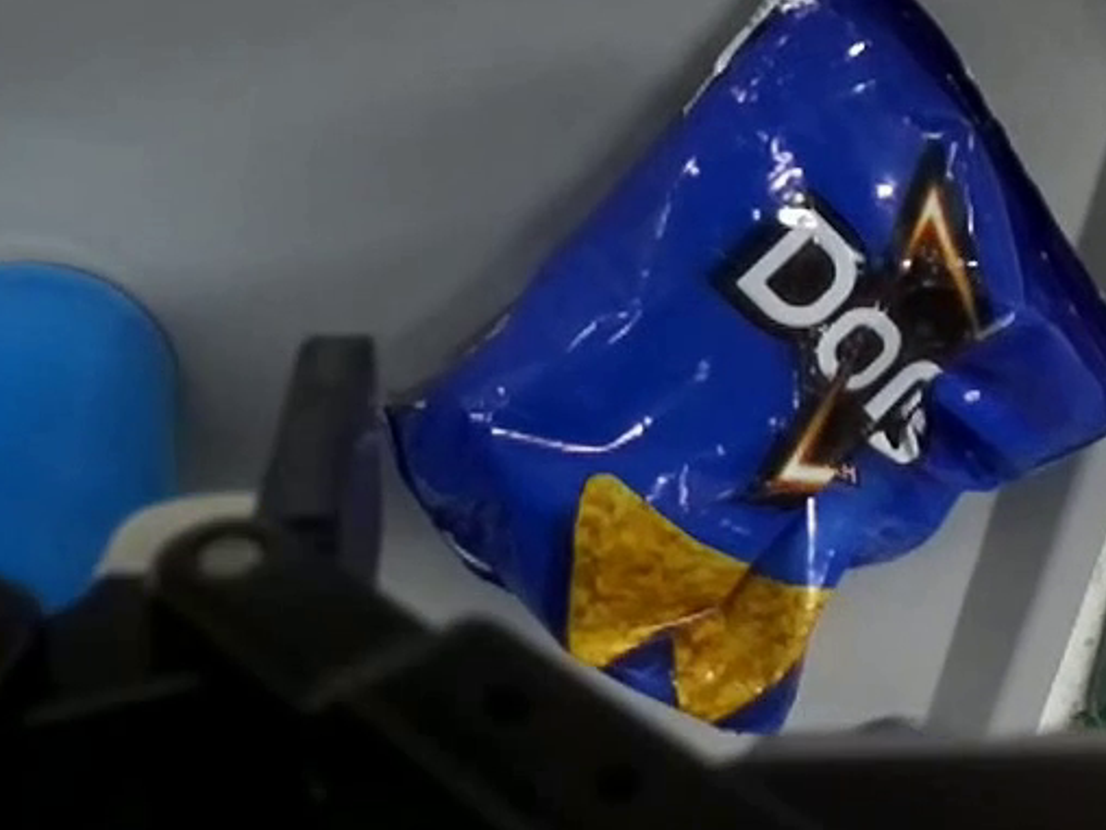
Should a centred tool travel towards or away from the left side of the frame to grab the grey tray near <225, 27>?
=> towards
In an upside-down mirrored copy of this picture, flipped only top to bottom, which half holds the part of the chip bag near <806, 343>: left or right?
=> right
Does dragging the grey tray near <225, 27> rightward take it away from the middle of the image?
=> no
